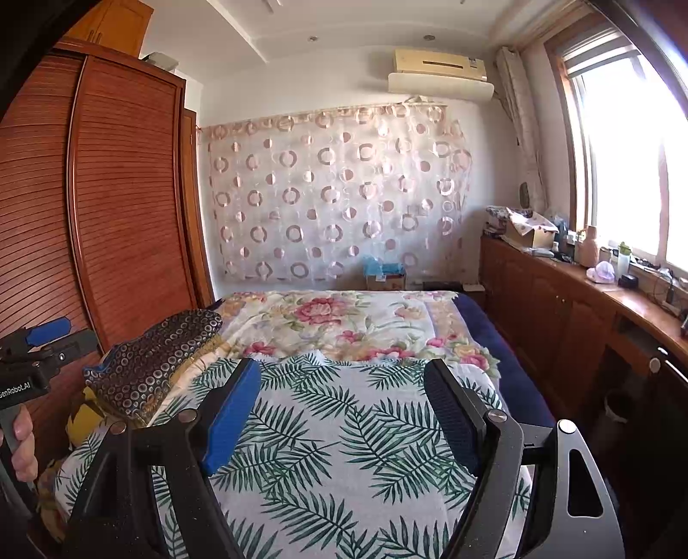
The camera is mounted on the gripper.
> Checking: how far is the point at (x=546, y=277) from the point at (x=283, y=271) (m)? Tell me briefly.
Roughly 2.05 m in a straight line.
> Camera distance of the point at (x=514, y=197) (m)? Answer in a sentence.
I'd estimate 1.95 m.
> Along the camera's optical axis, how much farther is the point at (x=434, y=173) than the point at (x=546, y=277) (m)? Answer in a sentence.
The point at (x=434, y=173) sits 0.75 m further back.
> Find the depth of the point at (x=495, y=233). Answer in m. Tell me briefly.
1.91 m or so.
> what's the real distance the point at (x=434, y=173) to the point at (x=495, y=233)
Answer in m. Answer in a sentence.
I get 0.69 m.
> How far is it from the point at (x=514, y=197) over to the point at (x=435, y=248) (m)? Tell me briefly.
About 0.89 m apart.
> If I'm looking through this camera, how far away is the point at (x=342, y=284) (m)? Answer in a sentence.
The point at (x=342, y=284) sits about 2.38 m away.
